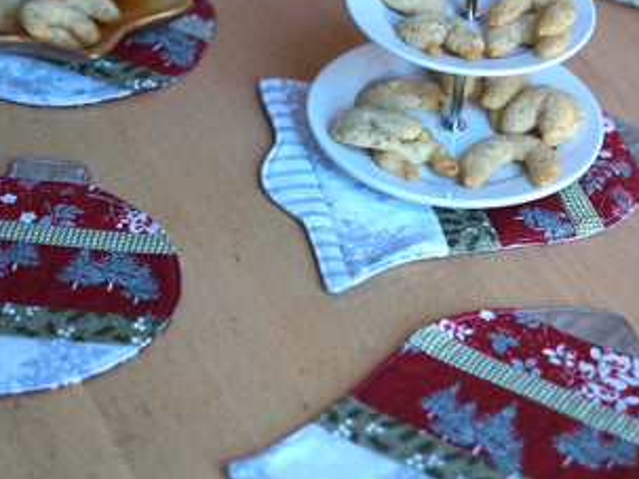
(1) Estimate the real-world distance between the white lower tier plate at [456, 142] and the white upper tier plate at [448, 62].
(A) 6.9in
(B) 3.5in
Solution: B
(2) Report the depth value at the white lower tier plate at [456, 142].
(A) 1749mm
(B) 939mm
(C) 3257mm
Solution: B
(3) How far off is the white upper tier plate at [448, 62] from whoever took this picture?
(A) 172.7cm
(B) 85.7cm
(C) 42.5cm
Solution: B
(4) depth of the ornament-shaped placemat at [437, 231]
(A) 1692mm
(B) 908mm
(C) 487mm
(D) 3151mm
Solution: B
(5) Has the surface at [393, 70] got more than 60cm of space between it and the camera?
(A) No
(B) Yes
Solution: B
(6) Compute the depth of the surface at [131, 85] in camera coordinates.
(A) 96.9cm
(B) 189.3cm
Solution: A
